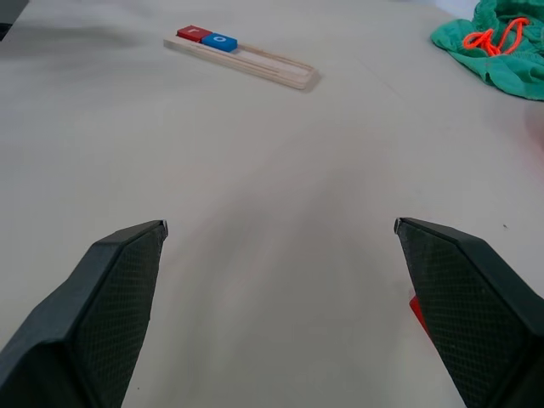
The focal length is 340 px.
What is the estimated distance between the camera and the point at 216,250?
170 mm

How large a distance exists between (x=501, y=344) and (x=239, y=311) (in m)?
0.107

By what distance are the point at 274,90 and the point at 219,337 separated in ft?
0.789

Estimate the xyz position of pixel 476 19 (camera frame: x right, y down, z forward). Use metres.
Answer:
(0.322, -0.284, 0.511)

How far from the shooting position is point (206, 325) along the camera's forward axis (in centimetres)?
14.0

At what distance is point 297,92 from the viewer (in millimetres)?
317

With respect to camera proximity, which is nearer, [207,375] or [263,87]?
[207,375]

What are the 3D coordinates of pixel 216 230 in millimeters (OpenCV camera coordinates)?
(-27, 15, 179)

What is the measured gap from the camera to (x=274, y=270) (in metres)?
0.167

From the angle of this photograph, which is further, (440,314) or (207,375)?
(207,375)

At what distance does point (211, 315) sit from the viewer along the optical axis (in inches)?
5.67

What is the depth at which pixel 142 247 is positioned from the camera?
83 millimetres

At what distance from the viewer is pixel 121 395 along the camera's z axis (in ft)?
0.223

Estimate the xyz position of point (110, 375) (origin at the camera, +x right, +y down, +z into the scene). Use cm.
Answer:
(-3.0, 3.3, 6.4)

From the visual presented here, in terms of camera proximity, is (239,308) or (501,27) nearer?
(239,308)

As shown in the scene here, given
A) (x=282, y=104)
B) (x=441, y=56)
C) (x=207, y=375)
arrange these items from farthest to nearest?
(x=441, y=56) > (x=282, y=104) > (x=207, y=375)

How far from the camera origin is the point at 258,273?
16.5cm

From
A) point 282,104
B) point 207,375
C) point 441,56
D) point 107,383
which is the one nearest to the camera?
point 107,383

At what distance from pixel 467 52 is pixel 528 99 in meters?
0.119

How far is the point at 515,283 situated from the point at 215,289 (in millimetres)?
118

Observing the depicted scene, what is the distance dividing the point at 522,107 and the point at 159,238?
43.5cm

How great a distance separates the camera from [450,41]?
0.489 meters

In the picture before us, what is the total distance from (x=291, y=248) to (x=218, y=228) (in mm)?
40
